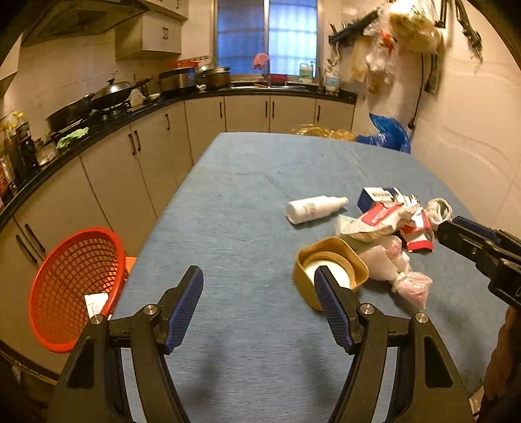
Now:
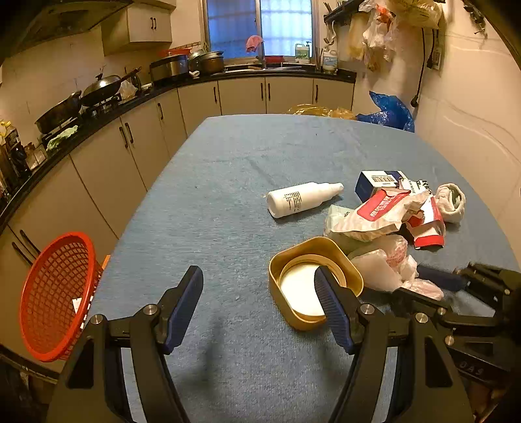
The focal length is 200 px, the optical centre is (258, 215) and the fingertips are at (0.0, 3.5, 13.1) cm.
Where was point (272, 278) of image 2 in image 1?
[299, 267]
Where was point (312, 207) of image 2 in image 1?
[323, 216]
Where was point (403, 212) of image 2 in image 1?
[397, 219]
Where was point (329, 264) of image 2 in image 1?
[340, 259]
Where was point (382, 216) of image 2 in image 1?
[381, 222]
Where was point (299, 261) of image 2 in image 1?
[316, 257]
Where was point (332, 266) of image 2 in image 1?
[342, 261]
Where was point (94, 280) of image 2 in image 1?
[124, 272]
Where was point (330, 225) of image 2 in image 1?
[339, 229]
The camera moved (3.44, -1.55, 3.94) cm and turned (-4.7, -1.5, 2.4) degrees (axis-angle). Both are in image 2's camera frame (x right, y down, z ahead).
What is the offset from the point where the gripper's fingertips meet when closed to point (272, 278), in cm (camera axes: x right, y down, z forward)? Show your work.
Same point in image 1: (299, 267)
Lens distortion: small
Without the rotation = (299, 267) rotated by (4.7, 1.5, -2.4) degrees = (306, 248)
Disparity in x = 306 - 272 = 34 px
Pixels from centre = 306 - 258 = 48 px
Depth = (focal length * move right - pixels from centre * move ahead) / disparity = (200 * 3.44 - 48 * 3.94) / 34 = (688 - 189.12) / 34 = 498.88 / 34 = 14.7 cm
Right of the camera = (x - centre x) * depth / focal length = (272 - 258) * 14.7 / 200 = 1.0 cm
Down from the camera = (y - centre y) * depth / focal length = (278 - 215) * 14.7 / 200 = 4.6 cm
From the fingertips = (right, down, depth) - fingertips = (1.0, 4.6, 14.7) - (0.0, 3.5, 13.1) = (1.0, 1.1, 1.6) cm
If I closed now, would that point be between the fingertips? maybe
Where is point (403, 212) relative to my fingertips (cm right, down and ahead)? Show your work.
Same point in image 1: (397, 219)
Lens distortion: large, but it mostly cancels out here
Without the rotation = (397, 219) rotated by (4.7, 1.5, -2.4) degrees = (405, 196)
Disparity in y = 196 - 212 = -16 px
Pixels from centre = 196 - 215 = -19 px
Depth = (focal length * move down - pixels from centre * move ahead) / disparity = (200 * (-1.55) - (-19) * 3.94) / (-16) = (-310 - (-74.86)) / (-16) = -235.14 / (-16) = 14.7 cm
Right of the camera ≈ 13.1 cm
Down from the camera ≈ -0.3 cm
From the fingertips = (right, down, depth) - fingertips = (13.1, -0.3, 14.7) - (0.0, 3.5, 13.1) = (13.1, -3.8, 1.6) cm
If I closed now, would that point be between the fingertips? no
